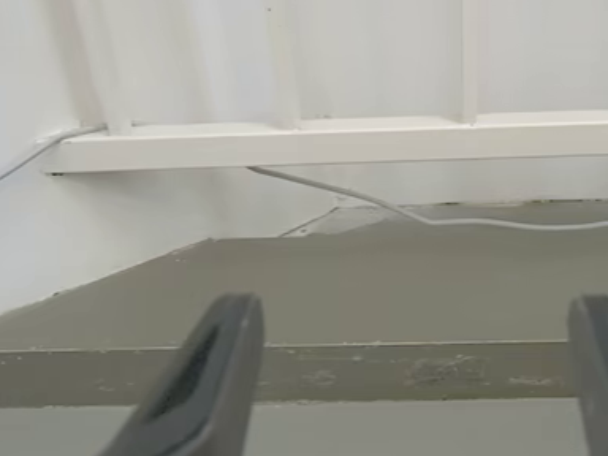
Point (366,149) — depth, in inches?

about 32 inches

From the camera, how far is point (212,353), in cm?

about 10 centimeters

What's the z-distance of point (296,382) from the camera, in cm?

about 81 centimeters

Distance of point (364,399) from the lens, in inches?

about 32 inches

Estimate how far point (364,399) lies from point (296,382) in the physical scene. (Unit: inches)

about 3 inches

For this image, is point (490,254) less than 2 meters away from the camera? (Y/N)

Y

